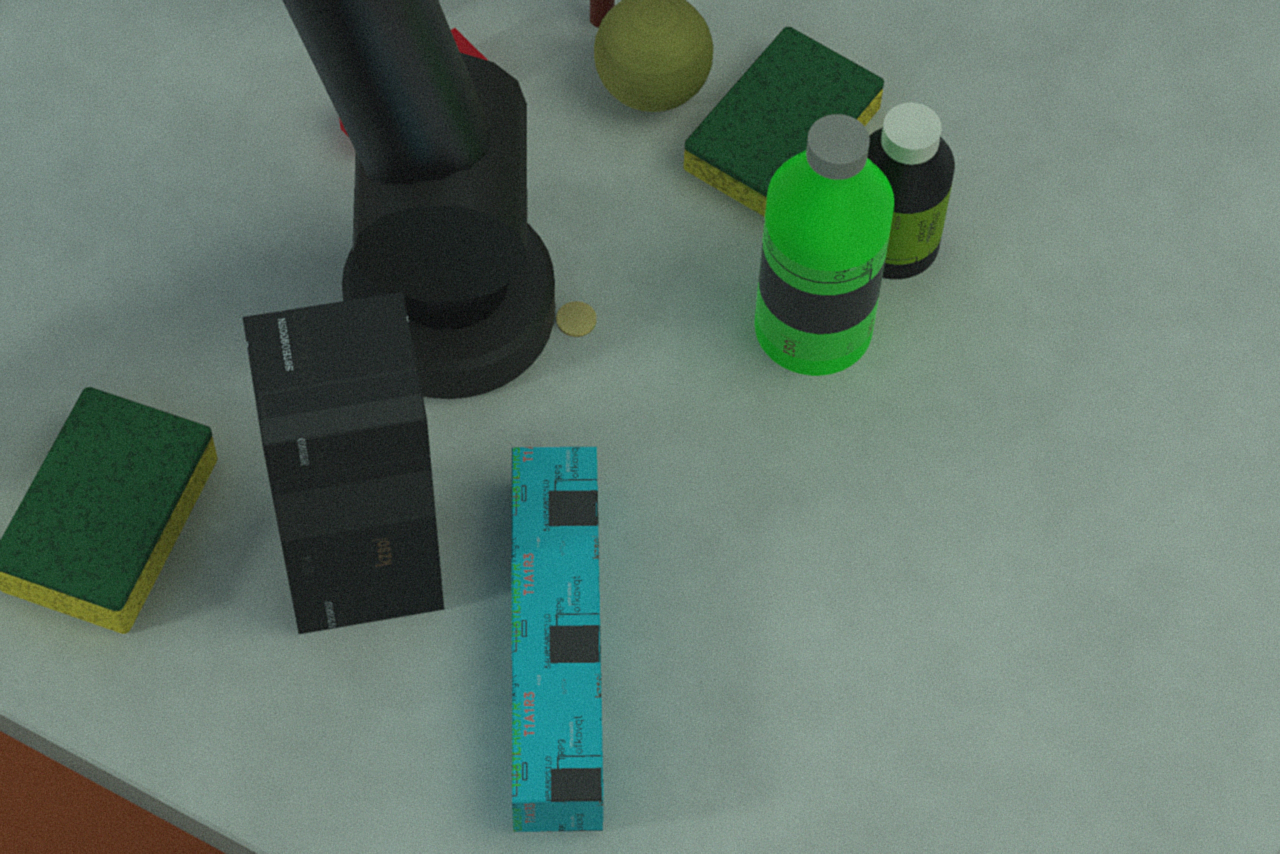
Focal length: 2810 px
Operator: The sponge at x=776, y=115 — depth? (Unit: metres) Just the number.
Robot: 1.55
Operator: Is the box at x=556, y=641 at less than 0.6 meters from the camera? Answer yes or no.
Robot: no
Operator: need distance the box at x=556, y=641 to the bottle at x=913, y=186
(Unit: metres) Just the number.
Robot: 0.31
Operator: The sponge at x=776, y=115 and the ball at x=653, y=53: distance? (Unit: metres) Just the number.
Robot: 0.08
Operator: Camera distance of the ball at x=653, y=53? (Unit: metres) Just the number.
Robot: 1.53
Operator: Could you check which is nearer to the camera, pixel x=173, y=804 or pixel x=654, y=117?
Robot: pixel x=173, y=804
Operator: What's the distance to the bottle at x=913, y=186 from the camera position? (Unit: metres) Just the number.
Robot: 1.46
